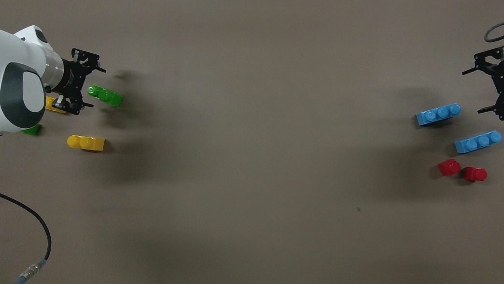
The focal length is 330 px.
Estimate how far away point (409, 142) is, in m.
0.85
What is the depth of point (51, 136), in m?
0.85
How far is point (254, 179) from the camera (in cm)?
84.3
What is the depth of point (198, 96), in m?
0.87
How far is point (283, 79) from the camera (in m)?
0.88
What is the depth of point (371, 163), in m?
0.85
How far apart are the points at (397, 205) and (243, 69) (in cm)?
53.3
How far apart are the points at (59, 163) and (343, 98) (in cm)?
75.0
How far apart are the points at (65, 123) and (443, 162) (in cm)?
97.5
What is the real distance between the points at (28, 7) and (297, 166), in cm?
85.8
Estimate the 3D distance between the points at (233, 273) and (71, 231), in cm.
41.6
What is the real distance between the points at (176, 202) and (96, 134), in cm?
27.2
